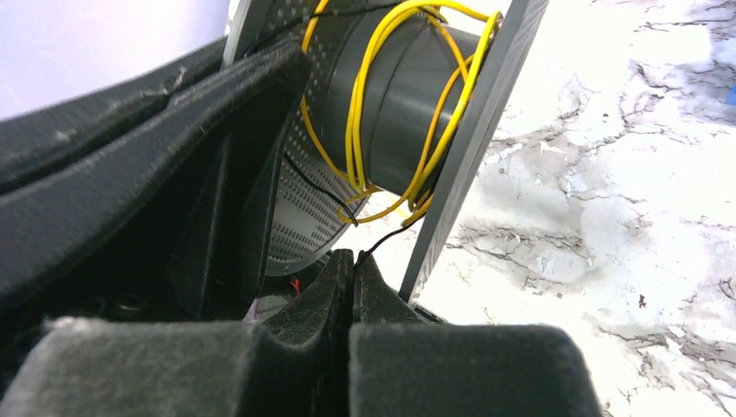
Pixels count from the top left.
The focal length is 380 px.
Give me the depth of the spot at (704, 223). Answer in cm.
About 24.3 centimeters.
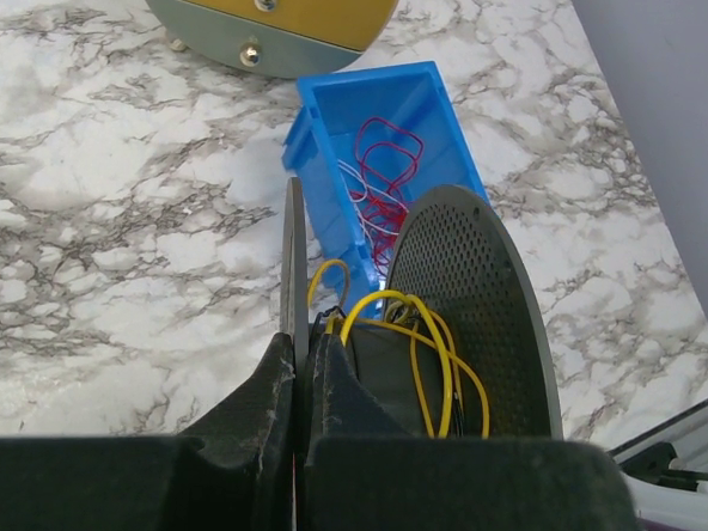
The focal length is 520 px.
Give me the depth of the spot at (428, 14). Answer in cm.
About 70.1 centimeters.
